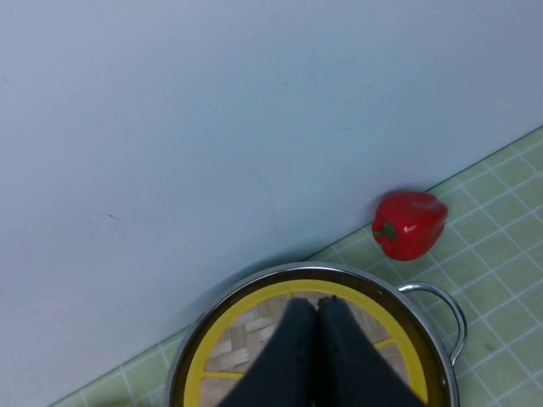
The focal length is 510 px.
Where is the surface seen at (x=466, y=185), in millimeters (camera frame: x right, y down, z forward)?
(252, -23, 648)

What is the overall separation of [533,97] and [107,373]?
58.2cm

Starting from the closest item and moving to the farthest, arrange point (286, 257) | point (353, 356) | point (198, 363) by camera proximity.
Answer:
point (353, 356)
point (198, 363)
point (286, 257)

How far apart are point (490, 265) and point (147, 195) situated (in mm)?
406

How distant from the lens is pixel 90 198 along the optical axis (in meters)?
0.367

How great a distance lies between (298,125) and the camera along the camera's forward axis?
42.2 centimetres

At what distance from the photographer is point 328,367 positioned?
0.292 ft

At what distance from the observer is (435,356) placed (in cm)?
47.5

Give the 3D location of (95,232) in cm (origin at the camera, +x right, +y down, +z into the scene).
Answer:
(-13.1, 2.2, 39.5)

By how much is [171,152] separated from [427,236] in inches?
12.72

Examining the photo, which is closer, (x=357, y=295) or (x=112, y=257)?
(x=112, y=257)

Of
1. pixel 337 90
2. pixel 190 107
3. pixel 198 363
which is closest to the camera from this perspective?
pixel 190 107

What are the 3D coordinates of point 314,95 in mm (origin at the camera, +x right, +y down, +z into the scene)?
(34, -85, 403)

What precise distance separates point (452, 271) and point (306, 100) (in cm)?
30.7

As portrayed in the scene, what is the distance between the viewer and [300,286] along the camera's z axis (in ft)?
1.669

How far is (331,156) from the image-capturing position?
0.480 metres

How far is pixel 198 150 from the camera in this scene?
0.385 meters

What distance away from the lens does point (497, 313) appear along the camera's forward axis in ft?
1.812

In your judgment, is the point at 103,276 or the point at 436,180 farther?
the point at 436,180

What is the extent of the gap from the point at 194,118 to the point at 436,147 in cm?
31.7

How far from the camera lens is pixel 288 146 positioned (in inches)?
17.21

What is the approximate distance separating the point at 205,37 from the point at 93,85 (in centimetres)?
7.1

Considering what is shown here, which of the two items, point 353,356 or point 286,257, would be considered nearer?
point 353,356
